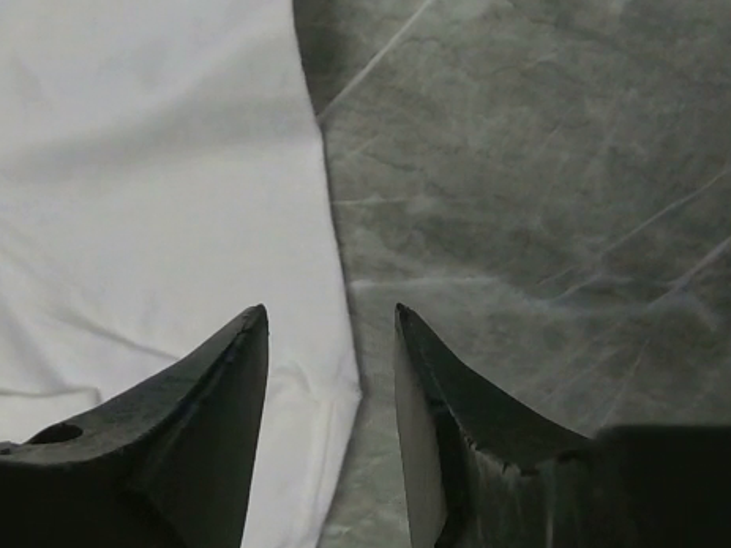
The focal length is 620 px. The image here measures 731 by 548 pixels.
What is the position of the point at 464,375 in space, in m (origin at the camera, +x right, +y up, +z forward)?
(0.016, -0.016, 0.102)

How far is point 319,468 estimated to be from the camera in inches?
9.59

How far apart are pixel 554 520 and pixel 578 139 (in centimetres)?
15.9

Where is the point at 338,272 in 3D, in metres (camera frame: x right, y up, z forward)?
(-0.009, 0.001, 0.206)

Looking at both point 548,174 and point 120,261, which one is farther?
point 120,261

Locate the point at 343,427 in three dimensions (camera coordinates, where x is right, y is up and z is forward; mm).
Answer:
(-8, -57, 234)

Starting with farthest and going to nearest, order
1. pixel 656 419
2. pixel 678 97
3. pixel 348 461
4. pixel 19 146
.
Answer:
pixel 348 461
pixel 656 419
pixel 19 146
pixel 678 97

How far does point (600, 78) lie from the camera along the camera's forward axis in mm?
175

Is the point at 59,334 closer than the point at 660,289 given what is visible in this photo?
No

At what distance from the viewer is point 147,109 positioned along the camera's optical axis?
190 mm

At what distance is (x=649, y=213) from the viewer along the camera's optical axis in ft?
0.624

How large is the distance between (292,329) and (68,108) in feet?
0.337

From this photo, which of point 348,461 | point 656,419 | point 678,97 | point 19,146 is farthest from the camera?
point 348,461

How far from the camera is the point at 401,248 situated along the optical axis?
7.96 inches

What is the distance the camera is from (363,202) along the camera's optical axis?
0.645ft

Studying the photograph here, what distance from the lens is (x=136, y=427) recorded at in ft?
0.257

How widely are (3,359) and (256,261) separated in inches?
4.48

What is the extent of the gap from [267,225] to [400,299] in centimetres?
5.1

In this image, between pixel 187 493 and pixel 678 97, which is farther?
pixel 678 97

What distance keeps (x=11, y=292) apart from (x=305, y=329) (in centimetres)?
11.0

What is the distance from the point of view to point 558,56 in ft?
0.568

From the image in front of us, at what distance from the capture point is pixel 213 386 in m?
0.096

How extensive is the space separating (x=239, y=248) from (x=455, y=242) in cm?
7.1
